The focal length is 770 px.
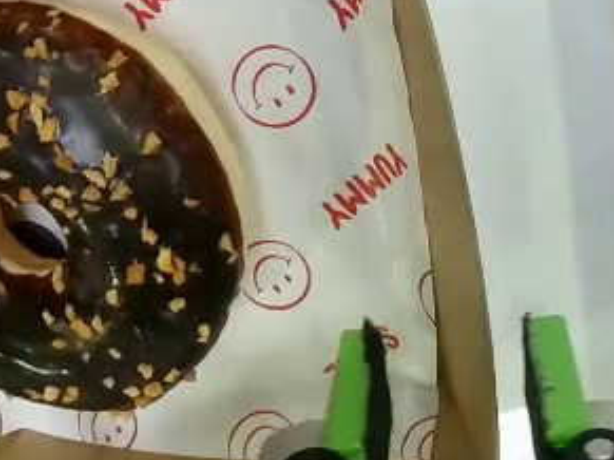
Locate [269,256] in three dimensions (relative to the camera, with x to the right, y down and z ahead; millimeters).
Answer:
(-8, 6, 169)

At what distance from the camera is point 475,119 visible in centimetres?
15.1

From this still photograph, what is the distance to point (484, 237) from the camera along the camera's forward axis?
162mm

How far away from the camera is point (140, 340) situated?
0.149 meters

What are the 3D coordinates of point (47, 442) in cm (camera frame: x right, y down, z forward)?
(-7.3, 6.0, 20.0)

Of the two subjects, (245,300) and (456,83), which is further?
(245,300)

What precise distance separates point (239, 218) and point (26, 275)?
2.05 inches

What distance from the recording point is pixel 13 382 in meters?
0.162

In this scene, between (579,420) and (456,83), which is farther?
(456,83)

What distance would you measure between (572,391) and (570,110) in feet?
0.194

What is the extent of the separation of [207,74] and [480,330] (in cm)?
7.5

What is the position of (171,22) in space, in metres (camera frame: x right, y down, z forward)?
(-0.028, -0.041, 0.147)

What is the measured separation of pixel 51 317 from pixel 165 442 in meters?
0.057

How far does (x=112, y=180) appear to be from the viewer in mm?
132

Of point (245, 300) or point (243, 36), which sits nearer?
point (243, 36)

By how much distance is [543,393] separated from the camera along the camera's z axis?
0.122 m

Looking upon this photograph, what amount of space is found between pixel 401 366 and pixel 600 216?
0.058 m

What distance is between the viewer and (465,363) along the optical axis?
161mm

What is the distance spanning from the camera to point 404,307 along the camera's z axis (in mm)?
172

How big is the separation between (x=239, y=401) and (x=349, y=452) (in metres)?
0.078

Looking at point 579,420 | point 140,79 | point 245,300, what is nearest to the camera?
point 579,420

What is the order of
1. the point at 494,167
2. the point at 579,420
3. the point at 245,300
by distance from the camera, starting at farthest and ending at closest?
the point at 245,300 → the point at 494,167 → the point at 579,420

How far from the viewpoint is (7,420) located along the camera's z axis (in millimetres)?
202
